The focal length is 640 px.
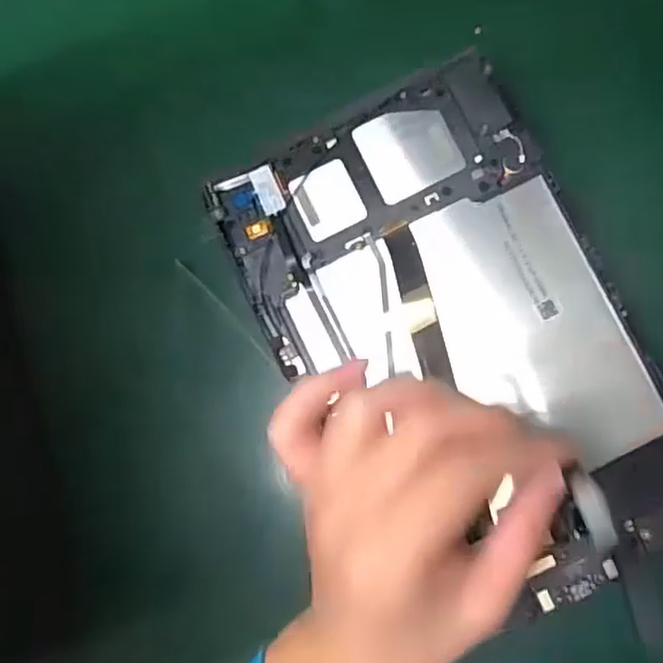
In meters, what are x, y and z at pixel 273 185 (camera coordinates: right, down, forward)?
(-0.019, -0.068, 0.311)

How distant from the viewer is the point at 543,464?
19.9 cm

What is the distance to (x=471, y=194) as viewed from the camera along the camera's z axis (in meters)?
0.28

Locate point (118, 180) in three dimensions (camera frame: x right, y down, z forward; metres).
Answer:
(-0.121, -0.095, 0.446)

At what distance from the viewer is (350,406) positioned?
21.4 cm

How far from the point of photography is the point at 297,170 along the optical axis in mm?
310

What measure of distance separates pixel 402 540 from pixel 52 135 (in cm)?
32.6

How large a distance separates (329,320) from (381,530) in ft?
0.41

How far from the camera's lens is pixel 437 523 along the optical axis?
7.50 inches

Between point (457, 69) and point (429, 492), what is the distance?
203mm

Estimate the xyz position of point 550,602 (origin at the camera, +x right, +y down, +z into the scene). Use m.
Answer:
(0.095, 0.114, 0.252)

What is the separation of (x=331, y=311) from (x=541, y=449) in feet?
0.42

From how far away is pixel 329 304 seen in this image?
299 millimetres

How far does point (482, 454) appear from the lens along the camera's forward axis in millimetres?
194

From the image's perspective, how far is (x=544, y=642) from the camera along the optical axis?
28.4cm

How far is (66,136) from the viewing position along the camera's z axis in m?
0.42
